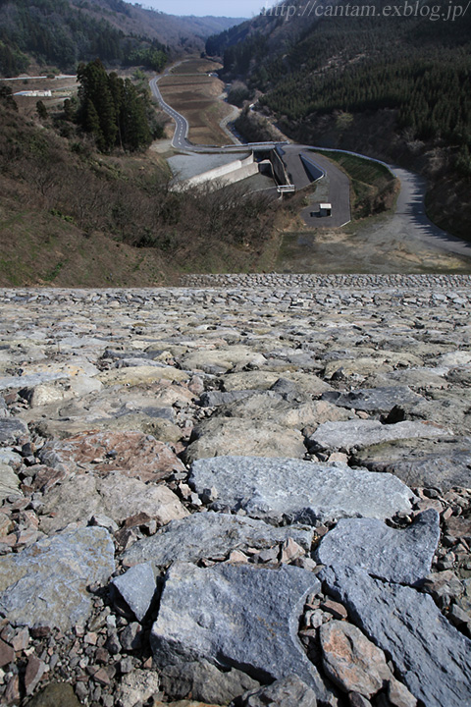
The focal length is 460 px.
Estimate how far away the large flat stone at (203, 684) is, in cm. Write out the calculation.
Edge pixels: (159, 673), (259, 686)
Actual span ~ 35.2 cm
Span in pixels = sqrt((259 - 159)**2 + (686 - 673)**2) = 101 px
Distance from the camera = focal length * actual span / span in pixels = 460 * 35.2 / 101 = 160.3 cm
